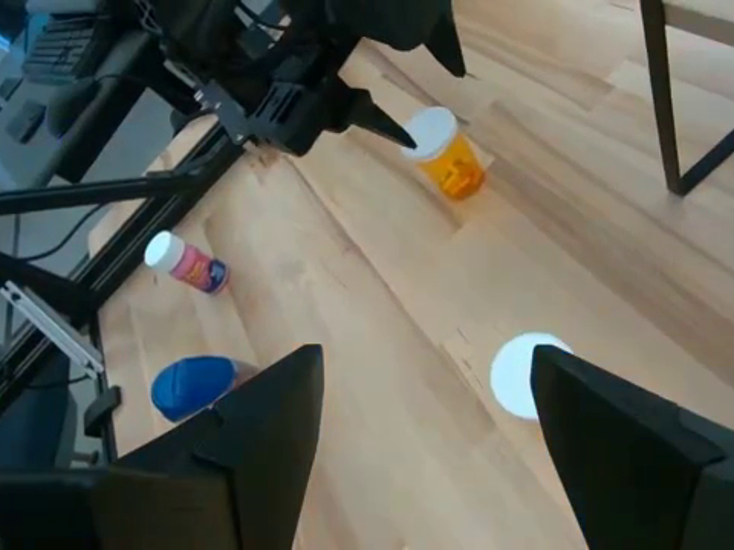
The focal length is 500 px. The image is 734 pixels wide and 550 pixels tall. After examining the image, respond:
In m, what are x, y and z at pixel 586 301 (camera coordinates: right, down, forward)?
(0.141, 0.017, 0.312)

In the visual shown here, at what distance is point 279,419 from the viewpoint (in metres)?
0.075

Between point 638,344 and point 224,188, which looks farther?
point 224,188

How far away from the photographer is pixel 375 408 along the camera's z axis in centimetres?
36.9

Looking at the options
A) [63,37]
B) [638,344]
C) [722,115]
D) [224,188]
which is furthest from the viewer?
[63,37]

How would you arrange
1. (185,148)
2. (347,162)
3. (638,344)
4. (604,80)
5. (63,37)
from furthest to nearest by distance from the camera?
(63,37), (185,148), (347,162), (604,80), (638,344)

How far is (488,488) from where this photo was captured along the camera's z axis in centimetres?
29.8

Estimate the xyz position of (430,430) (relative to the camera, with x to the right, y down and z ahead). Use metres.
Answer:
(0.044, 0.106, 0.336)

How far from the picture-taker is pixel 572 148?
1.202 ft

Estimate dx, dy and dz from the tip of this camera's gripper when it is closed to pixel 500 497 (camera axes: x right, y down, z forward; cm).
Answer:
(6.6, 11.4, 18.4)

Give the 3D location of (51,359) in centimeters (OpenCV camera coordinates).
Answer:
(-43.4, 11.7, 69.3)

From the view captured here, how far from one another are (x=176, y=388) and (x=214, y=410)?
0.315m

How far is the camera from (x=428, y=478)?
322 millimetres

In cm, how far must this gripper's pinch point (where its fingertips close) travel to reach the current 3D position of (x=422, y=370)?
25.7

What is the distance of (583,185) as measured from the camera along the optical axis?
1.144 ft

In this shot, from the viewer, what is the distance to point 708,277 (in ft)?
0.914

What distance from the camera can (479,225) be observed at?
15.17 inches

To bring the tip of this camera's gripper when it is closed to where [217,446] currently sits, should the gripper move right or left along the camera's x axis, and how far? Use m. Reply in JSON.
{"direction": "left", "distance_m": 0.034}

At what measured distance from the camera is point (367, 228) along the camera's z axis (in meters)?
0.454

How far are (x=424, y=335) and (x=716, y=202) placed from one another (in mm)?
208

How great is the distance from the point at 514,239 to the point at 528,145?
84 mm

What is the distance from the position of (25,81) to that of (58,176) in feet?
1.672

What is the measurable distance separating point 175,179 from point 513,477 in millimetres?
526

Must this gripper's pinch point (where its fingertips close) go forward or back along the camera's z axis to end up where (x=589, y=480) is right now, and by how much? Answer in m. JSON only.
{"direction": "back", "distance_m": 0.028}

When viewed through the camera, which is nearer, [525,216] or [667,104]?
[667,104]

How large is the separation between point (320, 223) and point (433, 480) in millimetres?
270

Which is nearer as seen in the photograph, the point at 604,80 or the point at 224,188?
the point at 604,80
